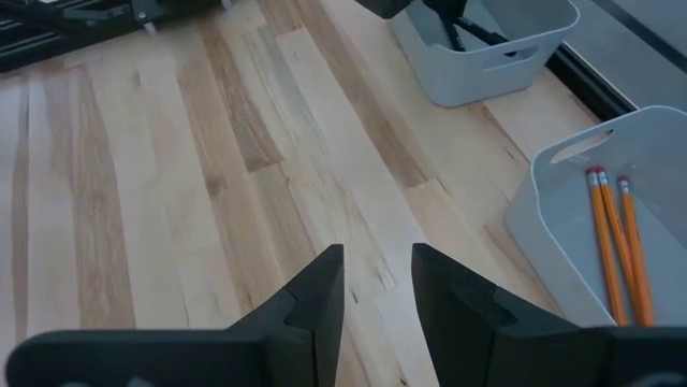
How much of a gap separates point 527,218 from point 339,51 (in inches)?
11.53

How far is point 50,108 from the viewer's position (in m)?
0.416

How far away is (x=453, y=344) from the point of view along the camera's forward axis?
7.5cm

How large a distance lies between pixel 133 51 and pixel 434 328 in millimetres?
524

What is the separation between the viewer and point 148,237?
331 mm

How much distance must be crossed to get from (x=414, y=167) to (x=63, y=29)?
0.473 meters

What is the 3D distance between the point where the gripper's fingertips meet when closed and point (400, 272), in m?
0.201

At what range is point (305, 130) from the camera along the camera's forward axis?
0.377 metres

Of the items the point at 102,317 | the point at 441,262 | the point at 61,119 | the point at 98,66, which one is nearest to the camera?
the point at 441,262

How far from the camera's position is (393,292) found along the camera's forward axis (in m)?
0.294

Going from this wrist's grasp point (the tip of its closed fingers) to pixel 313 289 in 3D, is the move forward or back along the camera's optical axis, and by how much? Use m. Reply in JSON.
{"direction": "back", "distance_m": 0.035}

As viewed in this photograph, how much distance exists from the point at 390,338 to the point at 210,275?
0.165m

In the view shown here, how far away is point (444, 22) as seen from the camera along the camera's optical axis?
429 millimetres

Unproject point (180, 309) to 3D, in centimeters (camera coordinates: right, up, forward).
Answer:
(-14.2, -9.8, 29.8)

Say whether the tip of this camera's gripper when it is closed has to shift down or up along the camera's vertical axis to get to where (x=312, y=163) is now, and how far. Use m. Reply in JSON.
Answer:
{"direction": "up", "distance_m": 0.051}

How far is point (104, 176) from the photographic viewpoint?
1.199 feet

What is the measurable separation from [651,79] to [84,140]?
6.490ft

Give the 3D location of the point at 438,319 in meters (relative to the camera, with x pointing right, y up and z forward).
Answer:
(0.022, -0.029, 0.082)

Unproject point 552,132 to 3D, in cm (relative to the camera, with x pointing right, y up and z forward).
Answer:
(21.4, 6.5, 35.7)

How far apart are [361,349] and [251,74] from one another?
0.330 meters

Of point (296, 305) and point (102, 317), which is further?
point (102, 317)

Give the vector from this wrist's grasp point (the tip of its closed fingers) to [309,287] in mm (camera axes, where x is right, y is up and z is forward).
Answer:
(-18, -1, -35)

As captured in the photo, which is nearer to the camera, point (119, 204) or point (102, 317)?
point (102, 317)

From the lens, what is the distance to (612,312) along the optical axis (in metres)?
0.275

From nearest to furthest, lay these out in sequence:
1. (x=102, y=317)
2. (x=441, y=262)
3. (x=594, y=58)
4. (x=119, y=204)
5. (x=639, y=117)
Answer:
1. (x=441, y=262)
2. (x=639, y=117)
3. (x=102, y=317)
4. (x=119, y=204)
5. (x=594, y=58)

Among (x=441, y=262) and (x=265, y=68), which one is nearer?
(x=441, y=262)

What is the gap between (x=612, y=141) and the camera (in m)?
0.290
